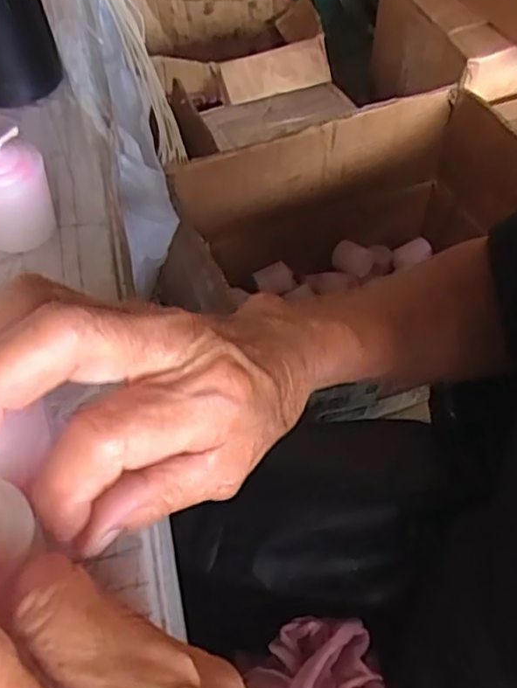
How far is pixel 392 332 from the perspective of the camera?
31.2cm

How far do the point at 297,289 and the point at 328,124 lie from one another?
0.21 metres

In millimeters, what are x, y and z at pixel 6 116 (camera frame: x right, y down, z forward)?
(-145, -131, 374)

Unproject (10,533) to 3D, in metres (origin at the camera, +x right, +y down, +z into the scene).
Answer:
(-0.071, 0.055, 0.186)

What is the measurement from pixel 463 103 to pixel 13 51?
18.63 inches

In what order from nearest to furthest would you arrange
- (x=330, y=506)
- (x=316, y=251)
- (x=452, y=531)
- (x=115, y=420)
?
(x=115, y=420) < (x=452, y=531) < (x=330, y=506) < (x=316, y=251)

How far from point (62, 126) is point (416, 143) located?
46.5cm

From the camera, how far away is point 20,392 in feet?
0.55

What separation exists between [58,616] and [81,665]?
0.01m

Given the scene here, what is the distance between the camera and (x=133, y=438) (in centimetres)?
18.2

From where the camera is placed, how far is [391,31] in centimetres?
118.4

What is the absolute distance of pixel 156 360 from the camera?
0.20m

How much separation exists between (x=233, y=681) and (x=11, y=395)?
0.315ft

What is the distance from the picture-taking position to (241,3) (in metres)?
1.28

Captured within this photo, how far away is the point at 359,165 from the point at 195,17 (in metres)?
0.79

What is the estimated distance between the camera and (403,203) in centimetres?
79.7

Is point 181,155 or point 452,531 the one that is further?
point 181,155

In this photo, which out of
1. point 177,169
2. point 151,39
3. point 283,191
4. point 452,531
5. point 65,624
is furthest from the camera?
point 151,39

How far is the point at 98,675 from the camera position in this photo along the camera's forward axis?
5.45 inches

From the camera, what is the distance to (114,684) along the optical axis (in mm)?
136

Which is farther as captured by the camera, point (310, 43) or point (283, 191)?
point (310, 43)

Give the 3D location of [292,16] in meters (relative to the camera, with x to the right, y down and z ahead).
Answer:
(0.066, -0.634, 1.262)

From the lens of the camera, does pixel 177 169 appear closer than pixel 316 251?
Yes
